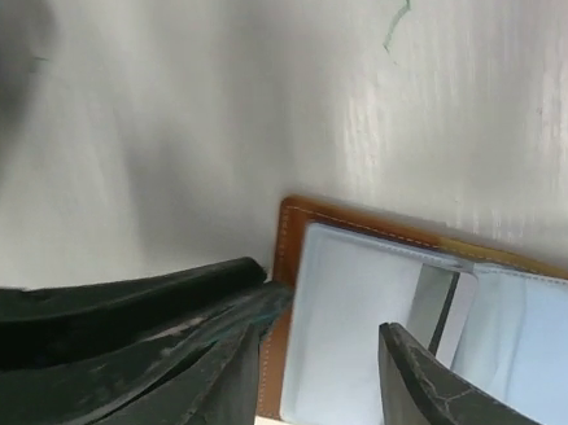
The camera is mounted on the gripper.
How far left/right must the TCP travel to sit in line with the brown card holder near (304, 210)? 0.005 m to the left
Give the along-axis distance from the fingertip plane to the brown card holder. roughly 0.064 m
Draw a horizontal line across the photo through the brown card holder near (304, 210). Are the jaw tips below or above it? below
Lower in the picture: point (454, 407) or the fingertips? point (454, 407)
